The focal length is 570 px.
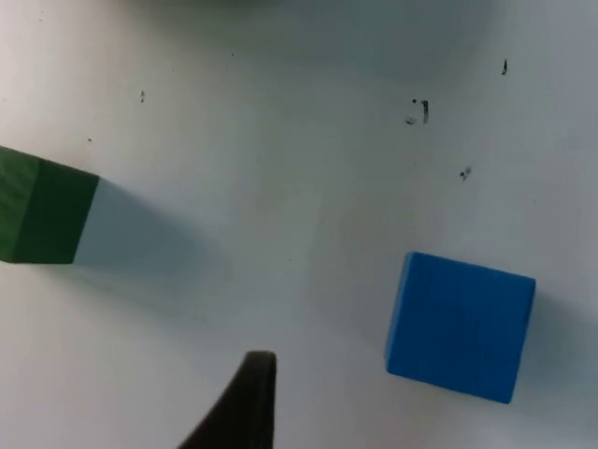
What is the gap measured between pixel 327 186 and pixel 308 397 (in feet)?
0.346

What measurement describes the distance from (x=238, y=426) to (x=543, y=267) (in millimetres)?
223

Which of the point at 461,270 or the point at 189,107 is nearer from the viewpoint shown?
the point at 461,270

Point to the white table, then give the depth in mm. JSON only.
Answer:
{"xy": [281, 187], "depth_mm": 291}

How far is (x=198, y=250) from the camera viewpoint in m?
0.295

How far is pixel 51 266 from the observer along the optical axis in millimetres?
306

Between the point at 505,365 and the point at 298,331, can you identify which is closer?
the point at 505,365

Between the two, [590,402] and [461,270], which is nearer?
[461,270]

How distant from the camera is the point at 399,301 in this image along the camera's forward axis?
0.245 m

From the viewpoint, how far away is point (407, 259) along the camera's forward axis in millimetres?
250

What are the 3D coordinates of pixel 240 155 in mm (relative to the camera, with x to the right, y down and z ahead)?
(-30, -44, 296)

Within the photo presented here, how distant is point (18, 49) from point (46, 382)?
0.600ft

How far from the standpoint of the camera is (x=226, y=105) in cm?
29.9

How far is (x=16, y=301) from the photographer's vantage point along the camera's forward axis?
12.13 inches

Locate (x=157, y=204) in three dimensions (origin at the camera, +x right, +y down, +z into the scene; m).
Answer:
(-0.074, -0.019, 0.300)

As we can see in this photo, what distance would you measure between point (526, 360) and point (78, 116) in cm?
26.0

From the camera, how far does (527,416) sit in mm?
267

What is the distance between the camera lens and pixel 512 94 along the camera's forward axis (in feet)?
0.912
